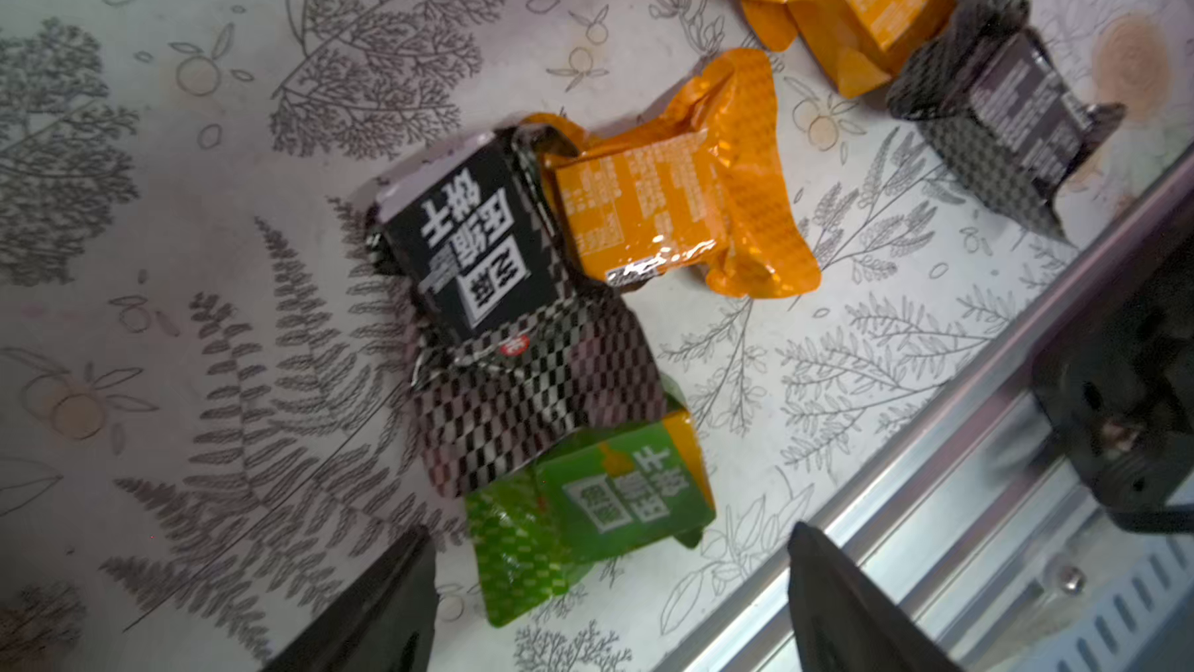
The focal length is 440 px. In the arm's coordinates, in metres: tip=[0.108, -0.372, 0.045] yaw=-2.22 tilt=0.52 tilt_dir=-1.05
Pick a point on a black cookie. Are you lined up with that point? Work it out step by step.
Black cookie: pixel (482, 249)
Spot straight below the gripper: (610, 517)
Gap right in the picture ≈ -0.029 m
Gap up in the picture ≈ 0.060 m
Picture right, in the arm's axes = (cos(yaw), sin(yaw)) = (cos(-2.22), sin(-2.22)) = (-0.605, -0.797)
Picture up, in the arm's axes = (-sin(yaw), cos(yaw)) = (0.797, -0.605)
Move = gap right · picture right + gap up · picture up = -0.029 · (-0.605, -0.797) + 0.060 · (0.797, -0.605) = (0.065, -0.013) m
Goal = tip + move = (0.108, -0.372) + (0.065, -0.013) = (0.173, -0.385) m
Length of the move = √(0.065² + (-0.013)²) = 0.066 m
Lined up (within 0.02 m)? 0.066 ≥ 0.02, so no
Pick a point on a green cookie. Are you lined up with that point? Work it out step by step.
Green cookie: pixel (592, 509)
Spot straight below the gripper: (610, 517)
Gap right in the picture ≈ -0.004 m
Gap up in the picture ≈ 0.002 m
Picture right, in the arm's axes = (cos(yaw), sin(yaw)) = (cos(-2.22), sin(-2.22)) = (-0.605, -0.797)
Picture up, in the arm's axes = (-sin(yaw), cos(yaw)) = (0.797, -0.605)
Move = gap right · picture right + gap up · picture up = -0.004 · (-0.605, -0.797) + 0.002 · (0.797, -0.605) = (0.004, 0.002) m
Goal = tip + move = (0.108, -0.372) + (0.004, 0.002) = (0.112, -0.370) m
Length of the move = √(0.004² + 0.002²) = 0.004 m
Lined up (within 0.02 m)? 0.004 < 0.02, so yes
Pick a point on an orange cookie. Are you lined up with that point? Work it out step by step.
Orange cookie: pixel (675, 200)
Spot straight below the gripper: (610, 517)
Gap right in the picture ≈ 0.017 m
Gap up in the picture ≈ 0.072 m
Picture right, in the arm's axes = (cos(yaw), sin(yaw)) = (cos(-2.22), sin(-2.22)) = (-0.605, -0.797)
Picture up, in the arm's axes = (-sin(yaw), cos(yaw)) = (0.797, -0.605)
Move = gap right · picture right + gap up · picture up = 0.017 · (-0.605, -0.797) + 0.072 · (0.797, -0.605) = (0.047, -0.057) m
Goal = tip + move = (0.108, -0.372) + (0.047, -0.057) = (0.155, -0.429) m
Length of the move = √(0.047² + (-0.057)²) = 0.074 m
Lined up (within 0.02 m)? 0.074 ≥ 0.02, so no
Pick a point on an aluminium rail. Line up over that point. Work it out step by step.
Aluminium rail: pixel (962, 496)
Spot straight below the gripper: (610, 517)
Gap right in the picture ≈ 0.125 m
Gap up in the picture ≈ -0.016 m, after correcting for the viewing angle (in raw pixels, the point is above the landing spot)
Picture right, in the arm's axes = (cos(yaw), sin(yaw)) = (cos(-2.22), sin(-2.22)) = (-0.605, -0.797)
Picture up, in the arm's axes = (-sin(yaw), cos(yaw)) = (0.797, -0.605)
Move = gap right · picture right + gap up · picture up = 0.125 · (-0.605, -0.797) + (-0.016) · (0.797, -0.605) = (-0.088, -0.090) m
Goal = tip + move = (0.108, -0.372) + (-0.088, -0.090) = (0.020, -0.462) m
Length of the move = √((-0.088)² + (-0.090)²) = 0.126 m
Lined up to begin with (within 0.02 m)? 0.126 ≥ 0.02, so no
